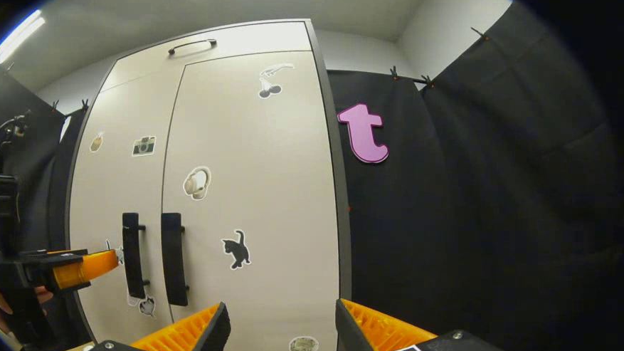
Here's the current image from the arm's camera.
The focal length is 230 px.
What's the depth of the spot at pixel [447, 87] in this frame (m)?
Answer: 0.775 m.
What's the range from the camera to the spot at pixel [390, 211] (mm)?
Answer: 756 mm.
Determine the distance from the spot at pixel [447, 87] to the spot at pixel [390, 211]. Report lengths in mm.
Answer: 648 mm.
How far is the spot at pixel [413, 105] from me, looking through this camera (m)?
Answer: 0.877 m.
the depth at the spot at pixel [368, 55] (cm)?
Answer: 142.1 cm.
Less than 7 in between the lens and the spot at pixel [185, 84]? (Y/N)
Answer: N.
